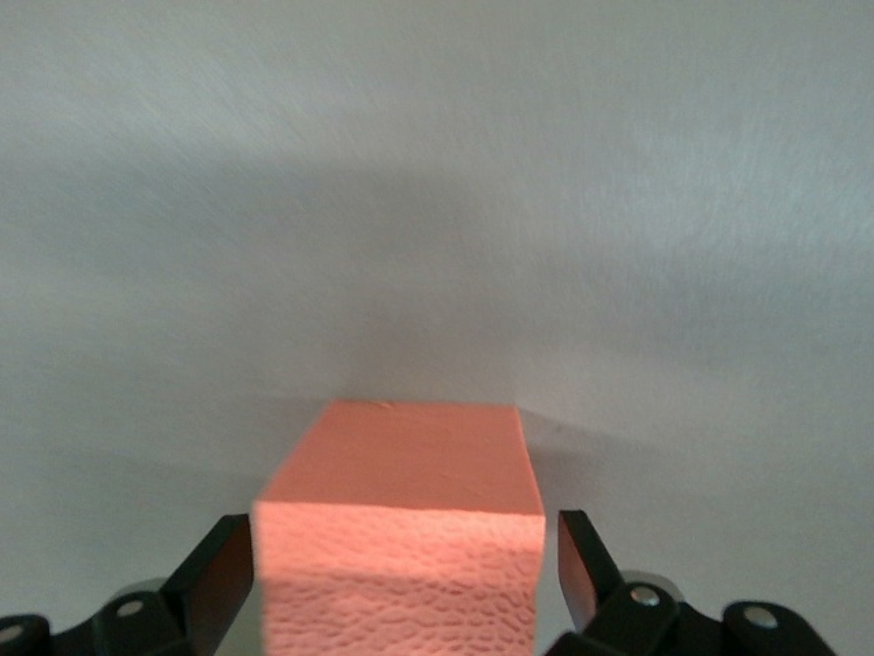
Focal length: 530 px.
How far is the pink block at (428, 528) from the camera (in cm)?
10.7
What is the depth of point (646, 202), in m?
0.148
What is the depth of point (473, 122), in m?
0.145
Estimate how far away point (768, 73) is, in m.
0.138
